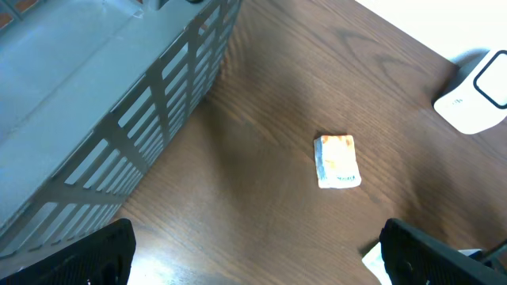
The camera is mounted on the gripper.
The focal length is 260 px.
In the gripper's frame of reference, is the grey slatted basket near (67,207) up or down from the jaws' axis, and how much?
Move the gripper 1.0 inches down.
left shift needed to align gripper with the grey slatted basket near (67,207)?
yes
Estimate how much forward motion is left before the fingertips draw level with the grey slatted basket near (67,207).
1.8 inches or so.
